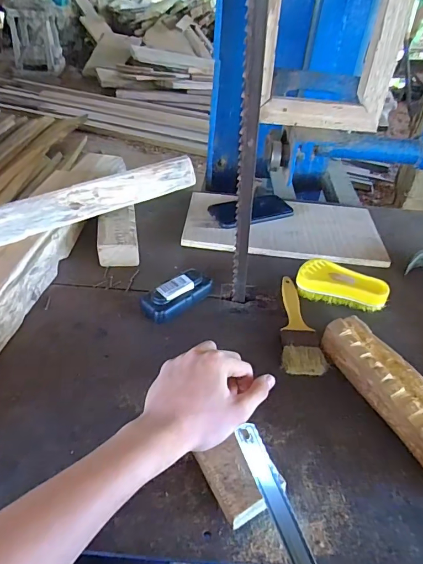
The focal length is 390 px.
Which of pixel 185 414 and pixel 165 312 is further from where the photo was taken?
pixel 165 312

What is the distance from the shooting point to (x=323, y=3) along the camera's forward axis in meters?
0.757

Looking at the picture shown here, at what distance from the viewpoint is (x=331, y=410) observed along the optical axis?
17.27 inches

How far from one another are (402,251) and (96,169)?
1.945 ft

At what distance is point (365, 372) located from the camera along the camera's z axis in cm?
44.1

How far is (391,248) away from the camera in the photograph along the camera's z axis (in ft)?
2.186

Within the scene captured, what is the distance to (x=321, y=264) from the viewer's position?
57.5 centimetres

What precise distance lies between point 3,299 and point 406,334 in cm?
53.7

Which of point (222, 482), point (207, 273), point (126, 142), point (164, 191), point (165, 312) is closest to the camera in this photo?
point (222, 482)

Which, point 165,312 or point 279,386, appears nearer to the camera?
point 279,386

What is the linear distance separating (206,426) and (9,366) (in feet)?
0.828

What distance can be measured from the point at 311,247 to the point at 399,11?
36.2 centimetres

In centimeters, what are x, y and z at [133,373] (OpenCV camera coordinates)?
(-9.1, 10.8, 46.1)

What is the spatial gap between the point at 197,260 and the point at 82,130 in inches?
79.87

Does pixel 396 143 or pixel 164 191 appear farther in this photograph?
pixel 164 191

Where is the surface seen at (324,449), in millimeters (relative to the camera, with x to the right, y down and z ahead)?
(116, 171, 403)

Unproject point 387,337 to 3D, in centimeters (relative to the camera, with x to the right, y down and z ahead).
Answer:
(25.0, 7.9, 56.0)

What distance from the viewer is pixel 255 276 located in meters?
0.610

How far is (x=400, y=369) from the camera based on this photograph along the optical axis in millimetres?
439

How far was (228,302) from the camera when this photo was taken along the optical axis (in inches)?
22.33

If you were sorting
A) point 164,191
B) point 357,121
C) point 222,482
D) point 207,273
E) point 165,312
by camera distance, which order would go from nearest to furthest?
point 222,482, point 357,121, point 165,312, point 207,273, point 164,191

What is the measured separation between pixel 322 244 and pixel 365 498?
1.341 ft

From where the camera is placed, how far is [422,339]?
541mm
